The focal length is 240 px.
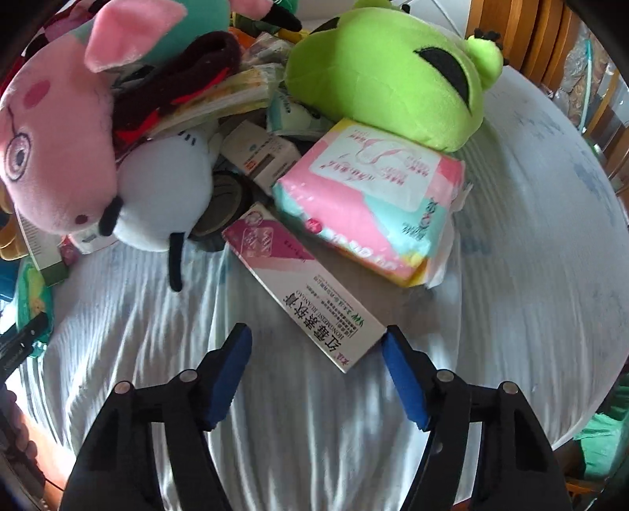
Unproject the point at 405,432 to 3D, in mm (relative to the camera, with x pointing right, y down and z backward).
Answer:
(50, 91, -102)

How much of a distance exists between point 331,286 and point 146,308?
0.134m

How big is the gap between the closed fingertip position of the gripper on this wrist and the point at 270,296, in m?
0.033

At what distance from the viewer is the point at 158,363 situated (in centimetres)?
12.9

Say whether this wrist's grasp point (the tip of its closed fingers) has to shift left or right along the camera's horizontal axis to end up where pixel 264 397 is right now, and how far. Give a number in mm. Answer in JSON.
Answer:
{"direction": "left", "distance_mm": 28}

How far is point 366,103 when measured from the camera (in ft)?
0.389

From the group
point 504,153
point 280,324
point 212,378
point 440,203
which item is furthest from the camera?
point 504,153

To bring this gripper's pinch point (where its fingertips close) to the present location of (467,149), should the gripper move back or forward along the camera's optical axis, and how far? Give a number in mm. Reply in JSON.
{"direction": "forward", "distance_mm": 39}

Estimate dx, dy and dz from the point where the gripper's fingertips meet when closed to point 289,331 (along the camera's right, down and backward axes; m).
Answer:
(-0.015, -0.001, 0.000)

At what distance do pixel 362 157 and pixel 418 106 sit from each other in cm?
4.6

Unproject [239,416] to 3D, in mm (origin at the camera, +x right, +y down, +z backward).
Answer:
(-42, 86, -114)

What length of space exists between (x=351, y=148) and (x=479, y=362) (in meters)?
0.145

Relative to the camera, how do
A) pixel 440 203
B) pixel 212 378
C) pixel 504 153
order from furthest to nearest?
pixel 504 153 → pixel 440 203 → pixel 212 378

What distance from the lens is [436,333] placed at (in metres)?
0.118

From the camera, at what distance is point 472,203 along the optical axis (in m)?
0.148

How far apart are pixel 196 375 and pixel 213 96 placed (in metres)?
0.129

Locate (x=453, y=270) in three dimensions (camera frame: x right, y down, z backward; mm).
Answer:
(84, 3, -129)

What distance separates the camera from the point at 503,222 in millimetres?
141

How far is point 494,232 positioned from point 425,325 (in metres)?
0.092

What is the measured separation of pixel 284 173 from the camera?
0.446ft

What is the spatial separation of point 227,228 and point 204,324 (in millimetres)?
61

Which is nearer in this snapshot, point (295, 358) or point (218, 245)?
point (295, 358)

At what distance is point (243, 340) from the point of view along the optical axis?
10.6 centimetres

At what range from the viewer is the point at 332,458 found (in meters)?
0.101

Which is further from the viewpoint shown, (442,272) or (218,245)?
(218,245)

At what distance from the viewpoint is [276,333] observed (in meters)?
0.130

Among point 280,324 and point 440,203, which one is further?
point 280,324
